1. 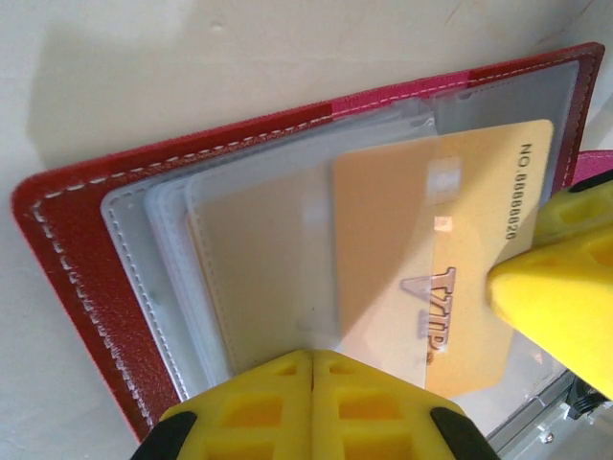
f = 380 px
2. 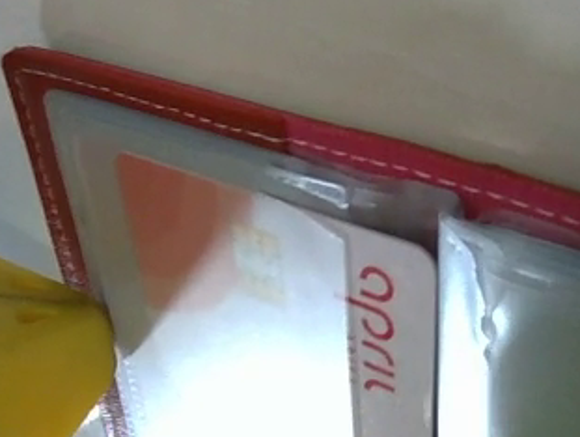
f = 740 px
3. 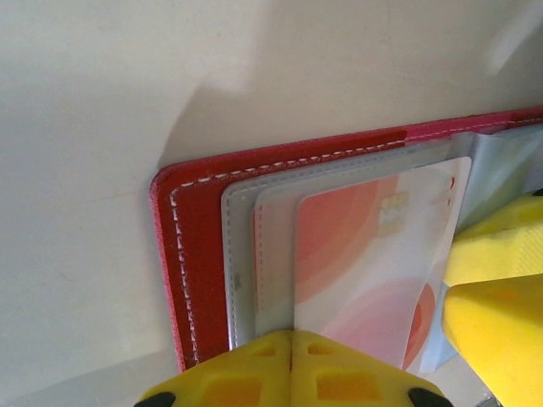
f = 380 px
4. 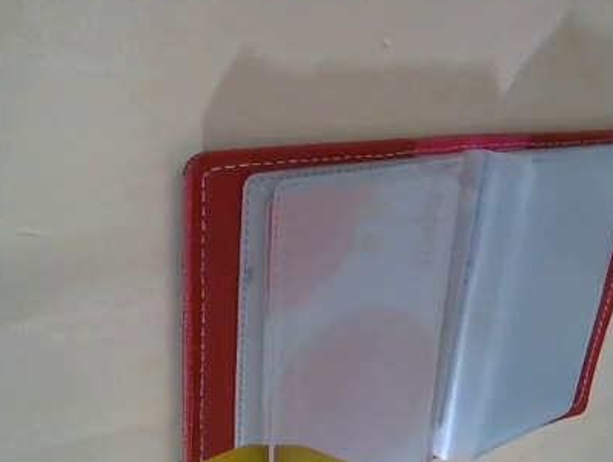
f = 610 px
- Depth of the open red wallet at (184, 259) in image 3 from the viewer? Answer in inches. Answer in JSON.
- {"value_in": 2.8}
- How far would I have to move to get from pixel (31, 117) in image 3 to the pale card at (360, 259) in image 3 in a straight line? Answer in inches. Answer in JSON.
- {"value_in": 2.9}
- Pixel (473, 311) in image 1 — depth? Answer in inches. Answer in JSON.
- {"value_in": 4.3}
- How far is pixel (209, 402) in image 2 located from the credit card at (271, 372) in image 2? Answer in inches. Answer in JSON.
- {"value_in": 0.9}
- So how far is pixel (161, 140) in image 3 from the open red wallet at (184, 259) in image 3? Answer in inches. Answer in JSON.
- {"value_in": 0.9}
